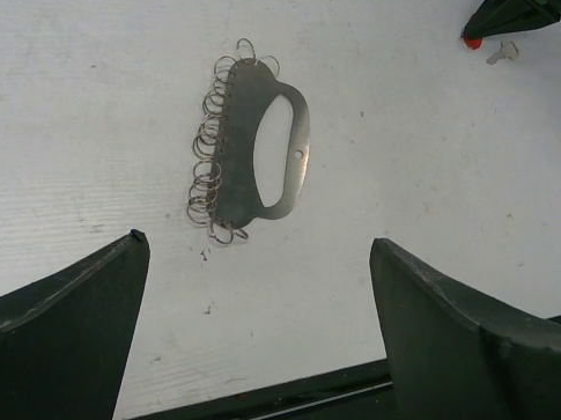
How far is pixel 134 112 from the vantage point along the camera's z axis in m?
0.362

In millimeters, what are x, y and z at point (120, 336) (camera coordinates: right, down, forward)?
(-45, 35, 127)

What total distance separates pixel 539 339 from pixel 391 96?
40.6 cm

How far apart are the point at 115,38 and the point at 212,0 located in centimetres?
9.5

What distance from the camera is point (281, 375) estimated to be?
0.367 meters

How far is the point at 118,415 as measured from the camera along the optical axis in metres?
0.324

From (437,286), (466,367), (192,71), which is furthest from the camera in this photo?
(192,71)

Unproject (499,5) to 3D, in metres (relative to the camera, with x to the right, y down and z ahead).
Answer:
(0.219, -0.205, 0.448)

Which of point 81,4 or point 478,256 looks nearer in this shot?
point 81,4

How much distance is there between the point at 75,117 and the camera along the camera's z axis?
34.6 centimetres

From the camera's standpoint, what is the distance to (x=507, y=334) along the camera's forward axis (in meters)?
0.073

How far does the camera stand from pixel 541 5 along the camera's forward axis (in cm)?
41.4

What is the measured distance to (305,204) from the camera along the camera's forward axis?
0.398 m

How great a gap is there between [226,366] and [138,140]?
190 millimetres

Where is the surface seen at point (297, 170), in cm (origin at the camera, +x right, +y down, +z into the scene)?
(1.5, -3.5, 40.0)

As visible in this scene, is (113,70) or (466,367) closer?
(466,367)

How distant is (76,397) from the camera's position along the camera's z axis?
99 mm

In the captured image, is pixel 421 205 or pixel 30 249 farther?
pixel 421 205

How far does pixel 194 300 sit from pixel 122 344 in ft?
0.750

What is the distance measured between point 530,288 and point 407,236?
149mm

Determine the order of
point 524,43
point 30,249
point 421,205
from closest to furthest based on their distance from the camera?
point 30,249
point 421,205
point 524,43

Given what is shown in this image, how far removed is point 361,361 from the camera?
1.282 feet

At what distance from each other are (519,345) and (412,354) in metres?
0.043
